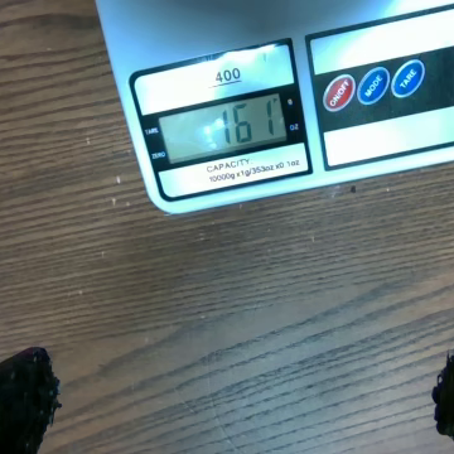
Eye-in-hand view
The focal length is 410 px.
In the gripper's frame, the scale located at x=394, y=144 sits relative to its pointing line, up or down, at 3 centimeters up.
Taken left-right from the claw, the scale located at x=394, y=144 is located 6 centimeters right.
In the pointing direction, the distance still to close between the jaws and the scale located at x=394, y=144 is 10 centimeters.
